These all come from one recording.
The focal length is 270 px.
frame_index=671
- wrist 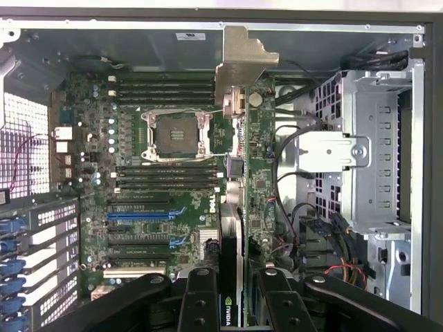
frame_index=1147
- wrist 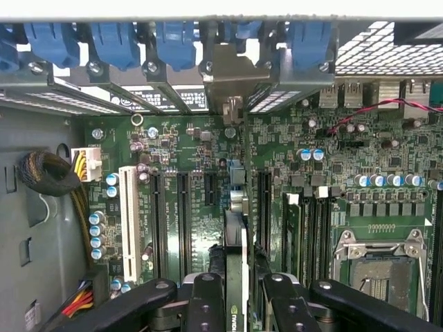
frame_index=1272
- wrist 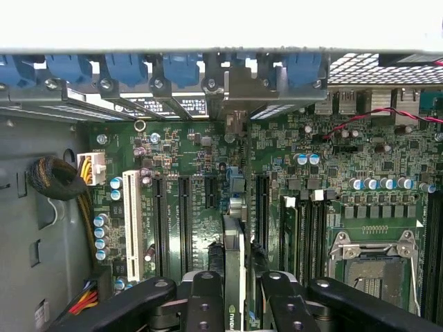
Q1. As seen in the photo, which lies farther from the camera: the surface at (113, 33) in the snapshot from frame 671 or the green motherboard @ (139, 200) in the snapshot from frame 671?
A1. The more distant is the green motherboard @ (139, 200) in the snapshot from frame 671.

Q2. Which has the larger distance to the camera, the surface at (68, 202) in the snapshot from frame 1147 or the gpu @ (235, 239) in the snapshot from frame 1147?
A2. The surface at (68, 202) in the snapshot from frame 1147 sits farther back.

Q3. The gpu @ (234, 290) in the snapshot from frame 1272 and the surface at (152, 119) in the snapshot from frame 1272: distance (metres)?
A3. They're about 0.136 metres apart.

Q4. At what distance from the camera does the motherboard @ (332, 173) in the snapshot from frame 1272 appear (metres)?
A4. About 0.219 metres.

